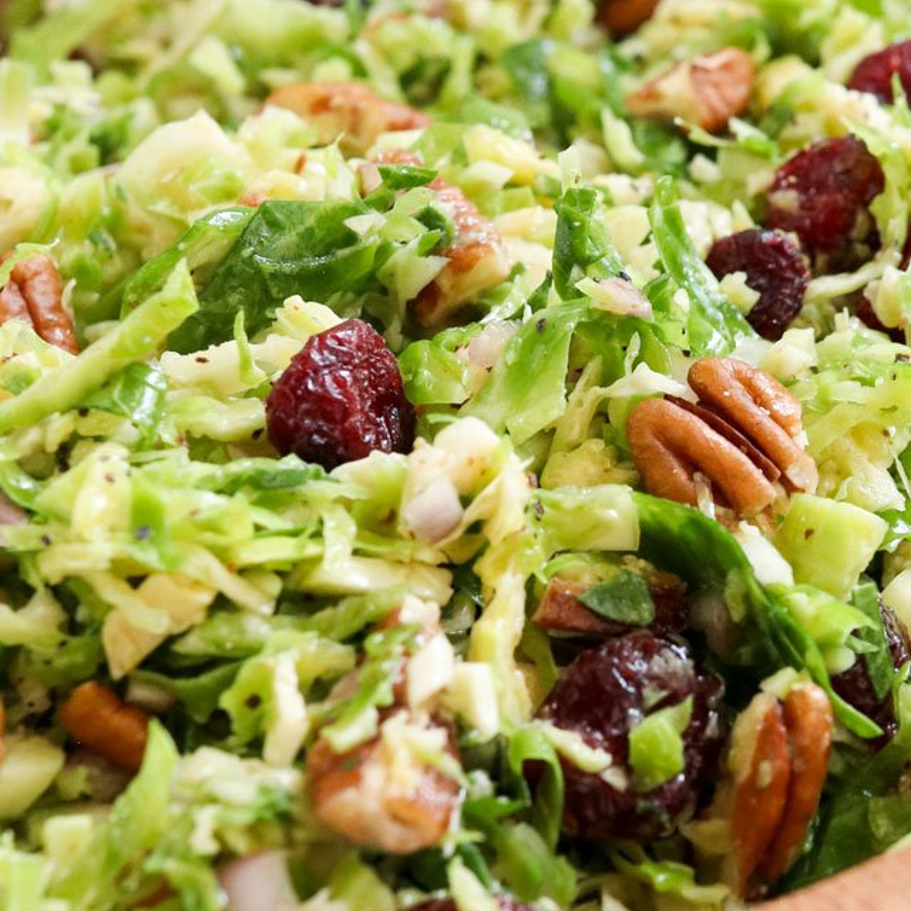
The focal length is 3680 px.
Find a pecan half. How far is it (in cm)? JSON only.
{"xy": [775, 783], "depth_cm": 39.2}
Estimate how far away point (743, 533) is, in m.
0.409
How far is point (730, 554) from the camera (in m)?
0.404
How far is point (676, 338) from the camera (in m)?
0.425
